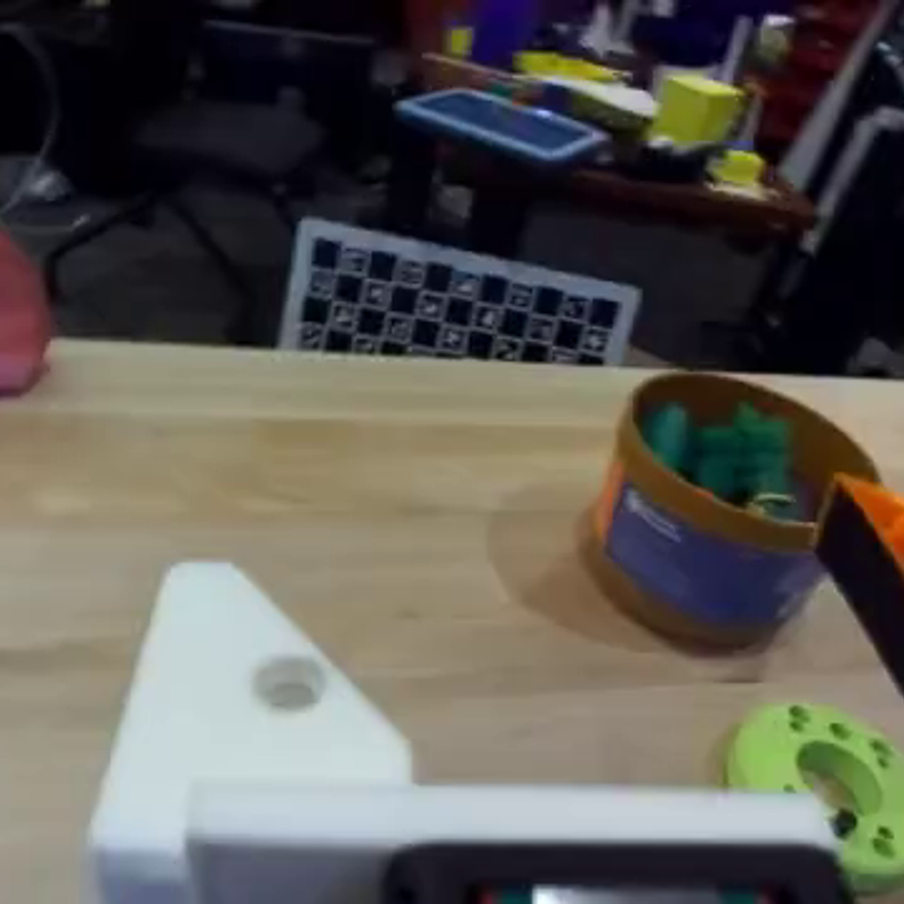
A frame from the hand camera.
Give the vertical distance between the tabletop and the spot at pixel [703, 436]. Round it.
approx. 8 centimetres
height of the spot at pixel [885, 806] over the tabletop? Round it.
approx. 2 centimetres
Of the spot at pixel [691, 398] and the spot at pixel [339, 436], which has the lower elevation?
the spot at pixel [339, 436]
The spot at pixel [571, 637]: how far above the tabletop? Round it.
approx. 0 centimetres
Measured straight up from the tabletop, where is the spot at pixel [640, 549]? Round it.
approx. 5 centimetres
